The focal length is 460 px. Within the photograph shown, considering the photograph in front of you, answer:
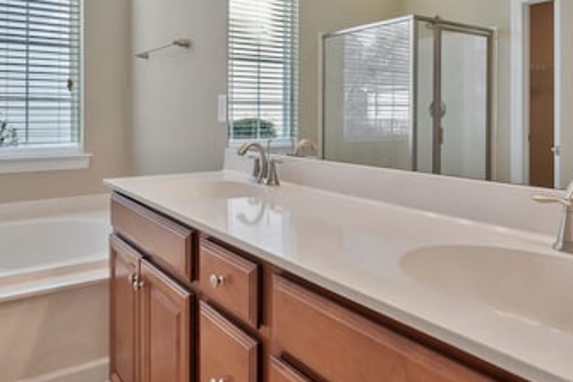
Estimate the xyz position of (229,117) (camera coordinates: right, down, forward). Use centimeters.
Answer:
(-26, -33, 198)

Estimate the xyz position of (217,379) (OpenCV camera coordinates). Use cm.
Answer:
(-16, 41, 108)

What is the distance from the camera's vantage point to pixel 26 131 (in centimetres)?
266

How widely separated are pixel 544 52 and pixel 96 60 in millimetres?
2599

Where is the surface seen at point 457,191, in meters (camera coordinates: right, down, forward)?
(0.42, -0.01, 1.19)

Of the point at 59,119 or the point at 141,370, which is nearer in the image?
the point at 141,370

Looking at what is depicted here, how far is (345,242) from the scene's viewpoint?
0.96 meters

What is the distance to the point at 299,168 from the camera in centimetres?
170

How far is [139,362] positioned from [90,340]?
0.57 meters

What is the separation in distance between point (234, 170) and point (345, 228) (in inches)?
39.2

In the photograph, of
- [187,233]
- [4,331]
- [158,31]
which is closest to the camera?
[187,233]

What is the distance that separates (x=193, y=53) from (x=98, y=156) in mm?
1146

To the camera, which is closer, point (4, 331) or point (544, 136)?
point (544, 136)

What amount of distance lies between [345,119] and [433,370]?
1.03m

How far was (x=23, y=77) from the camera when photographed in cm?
260

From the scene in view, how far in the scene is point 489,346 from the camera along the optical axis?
1.81 ft

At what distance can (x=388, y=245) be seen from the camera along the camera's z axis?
0.94 m

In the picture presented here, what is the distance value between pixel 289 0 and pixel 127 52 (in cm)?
167

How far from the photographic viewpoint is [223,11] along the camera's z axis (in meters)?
1.94

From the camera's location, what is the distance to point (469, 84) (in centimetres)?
119

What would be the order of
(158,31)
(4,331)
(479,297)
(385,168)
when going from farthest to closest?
(158,31)
(4,331)
(385,168)
(479,297)

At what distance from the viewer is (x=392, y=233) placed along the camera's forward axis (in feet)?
3.39

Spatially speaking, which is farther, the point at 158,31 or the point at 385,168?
the point at 158,31
